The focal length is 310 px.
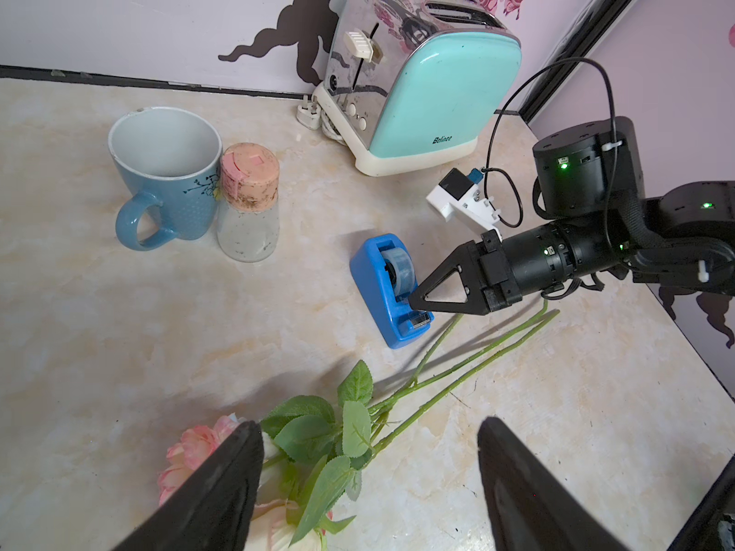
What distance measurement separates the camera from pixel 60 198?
0.310 m

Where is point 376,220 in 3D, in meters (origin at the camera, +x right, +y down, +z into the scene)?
(0.014, -0.075, 0.440)

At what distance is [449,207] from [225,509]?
0.300 m

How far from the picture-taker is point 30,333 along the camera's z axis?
0.256m

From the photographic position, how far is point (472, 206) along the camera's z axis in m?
0.323

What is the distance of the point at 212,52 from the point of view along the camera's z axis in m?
0.436

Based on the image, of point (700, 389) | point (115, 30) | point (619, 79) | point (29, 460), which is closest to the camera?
point (29, 460)

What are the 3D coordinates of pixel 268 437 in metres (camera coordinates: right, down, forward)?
(-0.084, 0.128, 0.266)

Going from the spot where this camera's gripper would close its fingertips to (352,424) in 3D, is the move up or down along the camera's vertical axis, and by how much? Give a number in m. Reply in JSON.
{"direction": "down", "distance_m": 0.053}

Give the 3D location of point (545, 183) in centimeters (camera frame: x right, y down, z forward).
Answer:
(15.6, -7.5, 26.6)

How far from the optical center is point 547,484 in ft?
0.227

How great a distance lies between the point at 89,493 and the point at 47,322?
0.136 meters

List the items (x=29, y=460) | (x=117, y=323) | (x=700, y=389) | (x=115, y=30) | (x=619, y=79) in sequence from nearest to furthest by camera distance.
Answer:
(x=29, y=460) → (x=117, y=323) → (x=115, y=30) → (x=700, y=389) → (x=619, y=79)

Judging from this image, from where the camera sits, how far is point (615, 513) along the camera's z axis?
362 mm

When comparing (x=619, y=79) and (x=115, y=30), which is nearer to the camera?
(x=115, y=30)

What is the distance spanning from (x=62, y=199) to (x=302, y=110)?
30.6cm

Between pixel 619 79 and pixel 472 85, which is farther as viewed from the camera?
pixel 619 79

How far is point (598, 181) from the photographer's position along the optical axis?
0.796 feet

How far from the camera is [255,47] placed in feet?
1.492

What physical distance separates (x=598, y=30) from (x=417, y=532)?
0.911 m

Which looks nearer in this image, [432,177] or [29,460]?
[29,460]

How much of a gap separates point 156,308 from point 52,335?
0.074 metres

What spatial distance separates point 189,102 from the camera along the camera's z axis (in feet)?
1.370

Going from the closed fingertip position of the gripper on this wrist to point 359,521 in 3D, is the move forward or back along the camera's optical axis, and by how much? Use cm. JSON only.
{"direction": "forward", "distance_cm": 18.0}

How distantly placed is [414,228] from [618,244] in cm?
24.4

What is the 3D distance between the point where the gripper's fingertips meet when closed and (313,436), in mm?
174

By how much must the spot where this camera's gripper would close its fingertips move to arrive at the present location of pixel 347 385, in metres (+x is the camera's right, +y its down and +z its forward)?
(-0.019, 0.050, 0.199)
